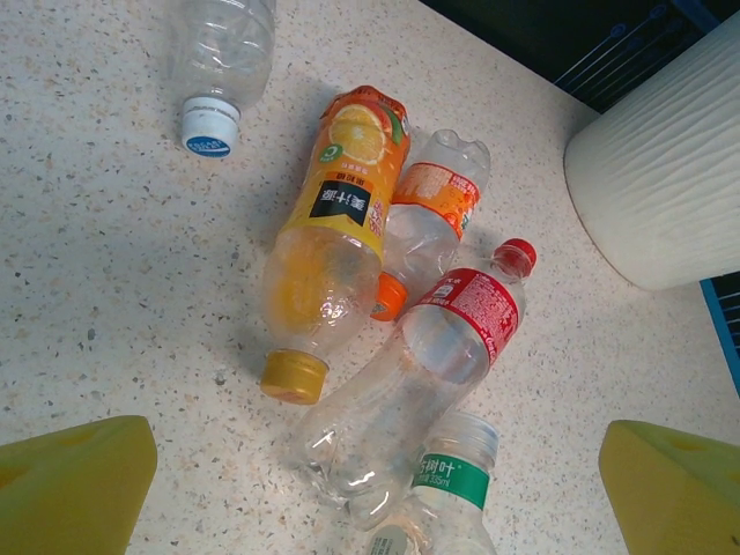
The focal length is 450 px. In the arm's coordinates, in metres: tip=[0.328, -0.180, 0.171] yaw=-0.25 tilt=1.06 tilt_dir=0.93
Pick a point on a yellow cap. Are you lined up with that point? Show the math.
Yellow cap: pixel (294, 375)
Where the gripper would land if lowered vertically: (190, 472)
Gap right in the image ≈ 0.029 m
Gap up in the image ≈ 0.041 m
Image right, in the arm's axes = (cos(yaw), sin(yaw)) = (cos(-0.25), sin(-0.25)) = (0.969, -0.247)
Image up, in the arm's axes = (-sin(yaw), cos(yaw)) = (0.247, 0.969)
Move = gap right · image right + gap up · image up = 0.029 · (0.969, -0.247) + 0.041 · (0.247, 0.969) = (0.038, 0.033) m
Target = tip + move = (0.328, -0.180) + (0.038, 0.033) = (0.366, -0.147) m
Distance to move = √(0.038² + 0.033²) = 0.050 m
Lined up (within 0.02 m)? 0.050 ≥ 0.02, so no
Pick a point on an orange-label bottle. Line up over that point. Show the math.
Orange-label bottle: pixel (363, 141)
Where the gripper would land if lowered vertically: (190, 472)
Gap right in the image ≈ 0.053 m
Gap up in the image ≈ 0.183 m
Image right, in the arm's axes = (cos(yaw), sin(yaw)) = (cos(-0.25), sin(-0.25)) = (0.969, -0.247)
Image up, in the arm's axes = (-sin(yaw), cos(yaw)) = (0.247, 0.969)
Move = gap right · image right + gap up · image up = 0.053 · (0.969, -0.247) + 0.183 · (0.247, 0.969) = (0.097, 0.164) m
Target = tip + move = (0.328, -0.180) + (0.097, 0.164) = (0.425, -0.016) m
Distance to move = √(0.097² + 0.164²) = 0.191 m
Lined up already (within 0.02 m)? 0.191 ≥ 0.02, so no
